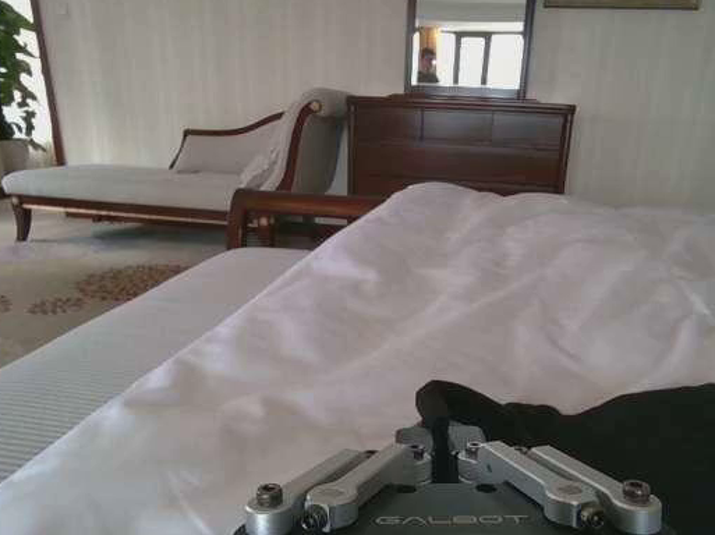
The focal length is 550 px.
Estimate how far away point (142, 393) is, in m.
0.349
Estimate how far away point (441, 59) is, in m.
3.135
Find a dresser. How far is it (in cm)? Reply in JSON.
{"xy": [506, 146], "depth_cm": 281.9}
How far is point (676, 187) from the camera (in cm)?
319.2
